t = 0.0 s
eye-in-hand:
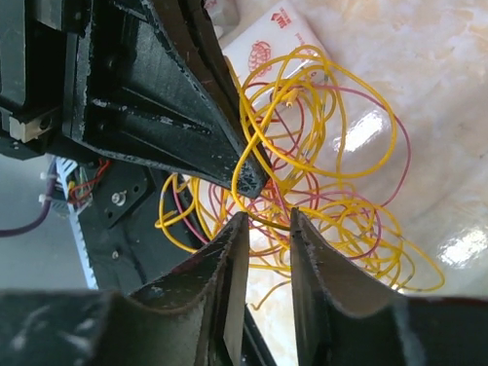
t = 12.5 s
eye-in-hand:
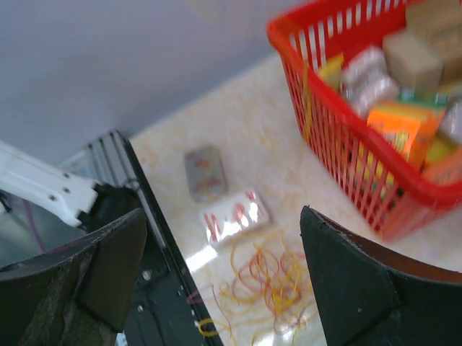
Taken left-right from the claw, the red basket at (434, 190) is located 16.2 cm right.
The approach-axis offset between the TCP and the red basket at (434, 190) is 5.0 cm.
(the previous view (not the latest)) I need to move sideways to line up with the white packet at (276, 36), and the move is 0.2 cm right.
